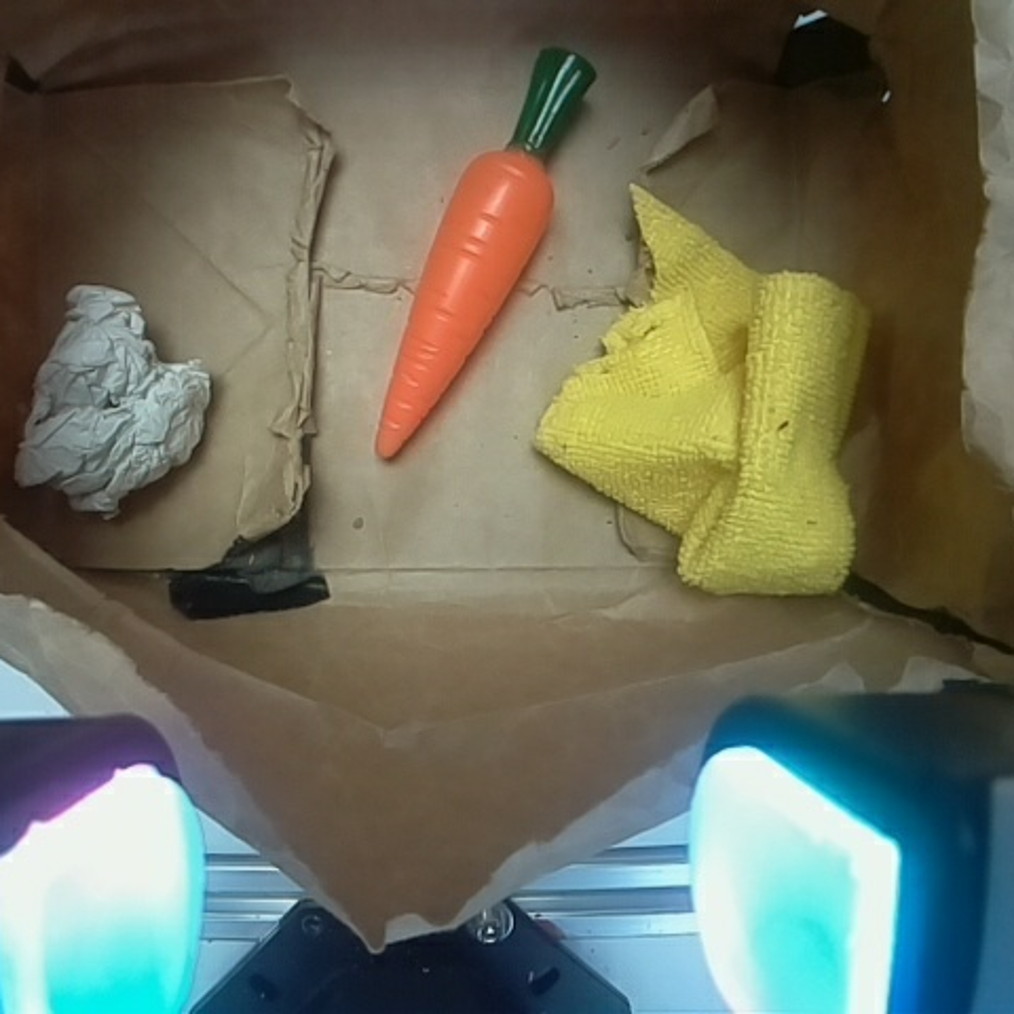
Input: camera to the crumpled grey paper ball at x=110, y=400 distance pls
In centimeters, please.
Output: 19.7 centimeters
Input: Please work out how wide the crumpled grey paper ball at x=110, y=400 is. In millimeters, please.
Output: 49 millimeters
